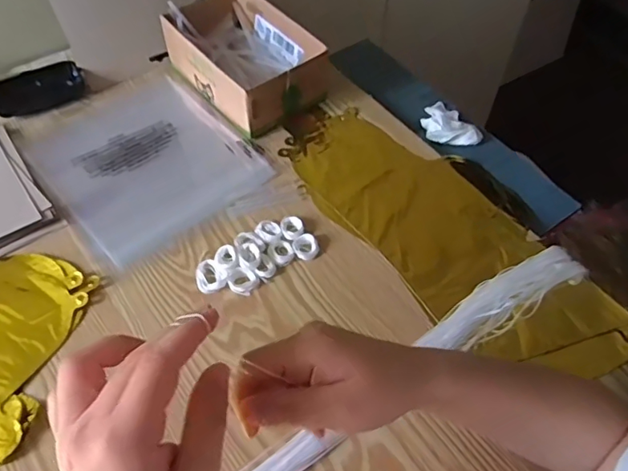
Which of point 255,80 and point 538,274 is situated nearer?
point 538,274

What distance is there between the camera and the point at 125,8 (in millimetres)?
686

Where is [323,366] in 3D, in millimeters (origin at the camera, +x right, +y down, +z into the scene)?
(5, 68, 263)

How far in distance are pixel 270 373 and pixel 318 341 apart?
2.9 cm

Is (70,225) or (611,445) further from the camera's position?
(70,225)

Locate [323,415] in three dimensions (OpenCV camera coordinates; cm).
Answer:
(0.5, 9.2, 25.9)

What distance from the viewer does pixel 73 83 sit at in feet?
2.257

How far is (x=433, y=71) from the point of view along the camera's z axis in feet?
5.287

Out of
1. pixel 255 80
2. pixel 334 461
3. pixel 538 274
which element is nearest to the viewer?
pixel 334 461

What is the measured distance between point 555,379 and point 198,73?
1.759 feet

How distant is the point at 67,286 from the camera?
0.513 meters

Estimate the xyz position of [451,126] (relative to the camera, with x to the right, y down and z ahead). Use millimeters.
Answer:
(175, -137, 665)

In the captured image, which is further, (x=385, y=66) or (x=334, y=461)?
(x=385, y=66)

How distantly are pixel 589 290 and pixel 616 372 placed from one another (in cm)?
8.8

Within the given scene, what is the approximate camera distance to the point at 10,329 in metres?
0.487

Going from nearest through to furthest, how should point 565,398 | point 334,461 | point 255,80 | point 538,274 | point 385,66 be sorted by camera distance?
point 565,398, point 334,461, point 538,274, point 255,80, point 385,66

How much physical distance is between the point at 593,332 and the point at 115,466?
0.465 m

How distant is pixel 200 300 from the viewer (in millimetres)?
507

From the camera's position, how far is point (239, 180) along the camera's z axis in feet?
1.988

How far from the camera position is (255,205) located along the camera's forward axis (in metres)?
0.585

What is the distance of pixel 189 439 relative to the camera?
22.5 cm

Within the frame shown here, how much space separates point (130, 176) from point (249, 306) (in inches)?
8.91

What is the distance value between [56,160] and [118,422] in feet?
1.606
